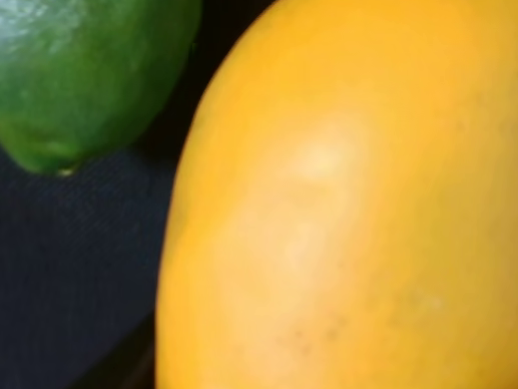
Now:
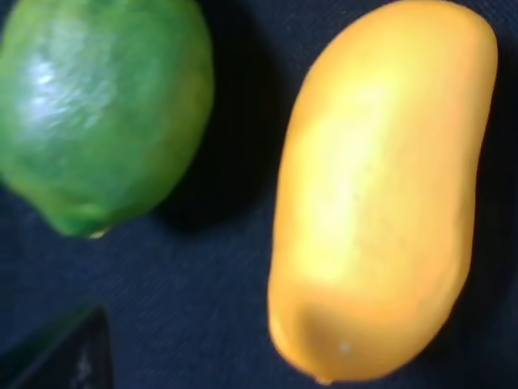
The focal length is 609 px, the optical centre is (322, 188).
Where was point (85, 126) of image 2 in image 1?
[50, 53]
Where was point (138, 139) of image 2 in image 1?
[114, 69]
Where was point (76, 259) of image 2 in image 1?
[42, 186]
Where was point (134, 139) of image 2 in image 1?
[109, 69]
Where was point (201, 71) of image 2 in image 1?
out of view
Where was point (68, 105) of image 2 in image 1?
[30, 27]
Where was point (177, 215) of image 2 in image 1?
[156, 144]
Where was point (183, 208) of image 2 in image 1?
[163, 137]
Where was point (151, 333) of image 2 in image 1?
[127, 267]
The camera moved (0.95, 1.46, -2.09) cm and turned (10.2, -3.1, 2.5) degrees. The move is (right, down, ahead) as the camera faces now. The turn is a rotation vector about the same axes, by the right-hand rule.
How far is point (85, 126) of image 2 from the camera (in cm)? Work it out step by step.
Match in image 1: (50, 53)
Lens distortion: small
Corrected for the turn = (50, 53) rotated by (-10.2, 3.1, -2.5) degrees = (91, 176)
Shift in y = 176 - 126 = 50 px
Pixels from centre = 176 - 188 = -12 px
Depth = (focal length * move down - pixels from centre * move ahead) / shift = (609 * 1.46 - (-12) * (-2.09)) / 50 = (889.14 - 25.08) / 50 = 864.06 / 50 = 17.3 cm
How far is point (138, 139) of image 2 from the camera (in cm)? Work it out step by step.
Match in image 1: (114, 69)
Lens distortion: small
Corrected for the turn = (114, 69) rotated by (-10.2, 3.1, -2.5) degrees = (151, 188)
Shift in y = 188 - 139 = 49 px
Pixels from centre = 188 - 188 = 0 px
Depth = (focal length * move down - pixels from centre * move ahead) / shift = (609 * 1.46 - 0 * (-2.09)) / 49 = (889.14 - 0) / 49 = 889.14 / 49 = 18.1 cm
